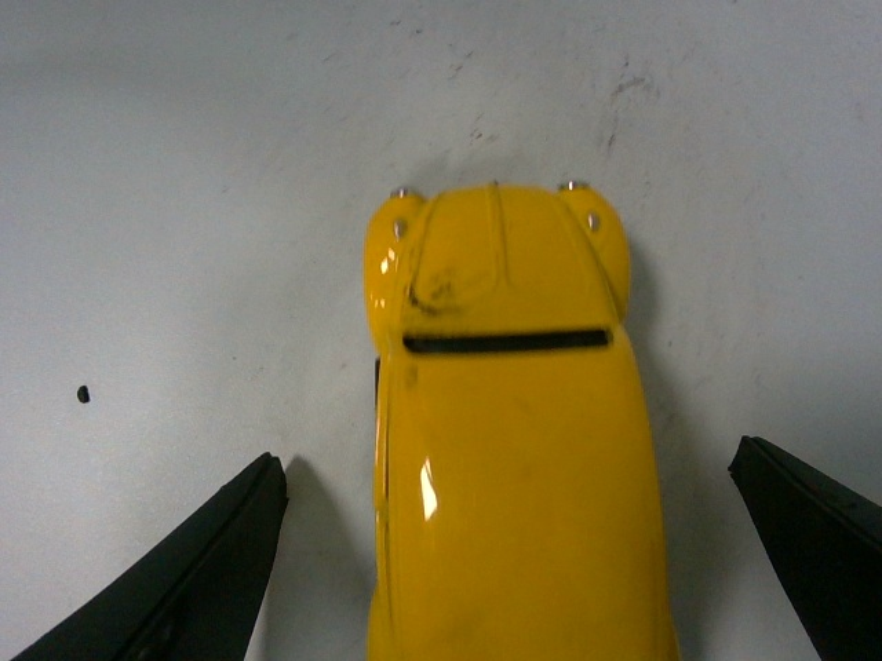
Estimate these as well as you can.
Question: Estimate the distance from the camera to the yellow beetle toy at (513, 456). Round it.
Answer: about 3 inches

